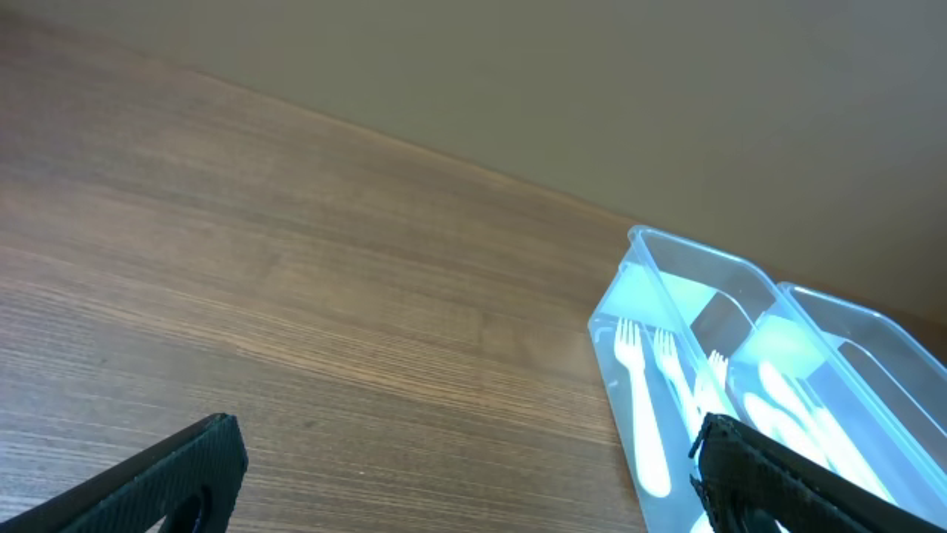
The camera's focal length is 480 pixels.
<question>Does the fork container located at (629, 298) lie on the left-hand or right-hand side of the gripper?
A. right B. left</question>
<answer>A. right</answer>
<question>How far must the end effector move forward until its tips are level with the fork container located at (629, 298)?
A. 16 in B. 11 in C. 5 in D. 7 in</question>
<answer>B. 11 in</answer>
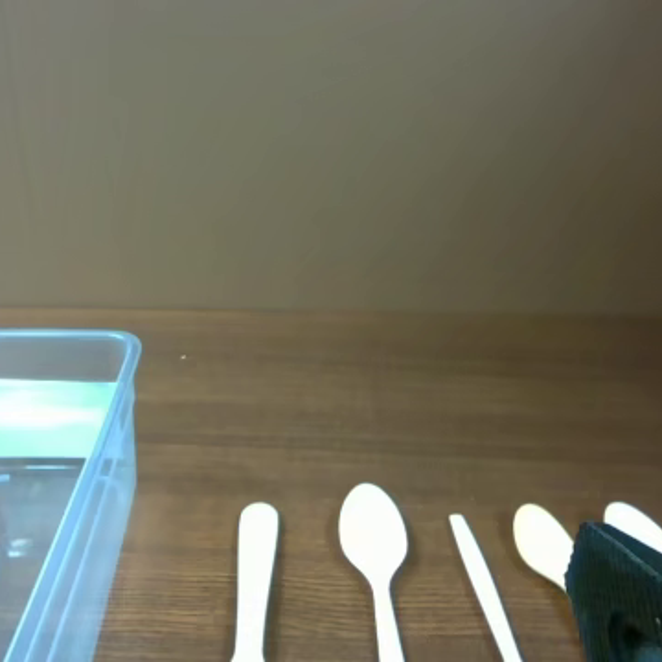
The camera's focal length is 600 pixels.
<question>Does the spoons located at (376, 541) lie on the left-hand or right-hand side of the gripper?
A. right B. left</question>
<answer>A. right</answer>
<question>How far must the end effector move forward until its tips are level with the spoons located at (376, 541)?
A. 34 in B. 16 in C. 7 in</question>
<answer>C. 7 in</answer>
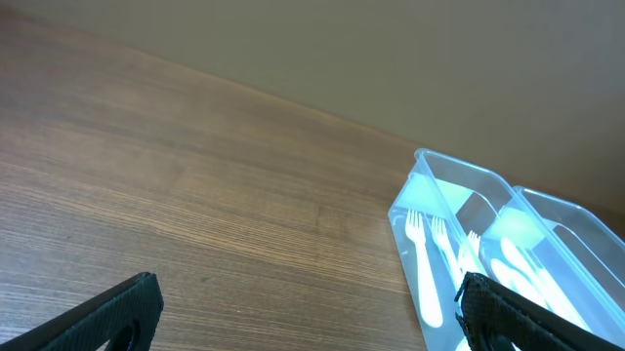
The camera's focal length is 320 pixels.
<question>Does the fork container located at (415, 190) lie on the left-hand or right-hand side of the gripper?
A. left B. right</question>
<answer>B. right</answer>
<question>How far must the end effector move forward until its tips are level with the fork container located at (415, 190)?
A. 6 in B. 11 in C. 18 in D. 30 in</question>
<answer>B. 11 in</answer>
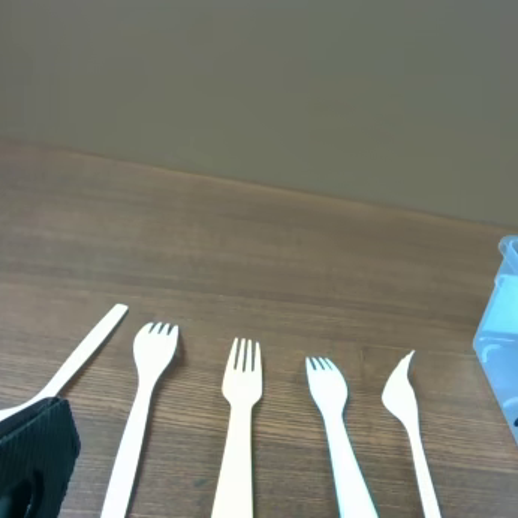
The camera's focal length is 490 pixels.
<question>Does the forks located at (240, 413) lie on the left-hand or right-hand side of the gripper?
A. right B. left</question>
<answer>B. left</answer>
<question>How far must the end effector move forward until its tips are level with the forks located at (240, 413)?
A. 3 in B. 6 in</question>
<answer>B. 6 in</answer>
